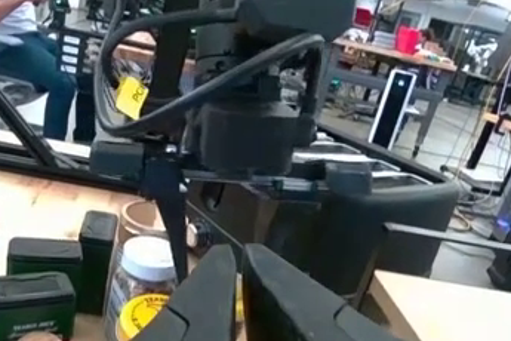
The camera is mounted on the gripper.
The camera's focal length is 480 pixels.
I need to know whether the white-lidded jar at (142, 276) is less than 120 mm from the hand's fingertips.
=> No.
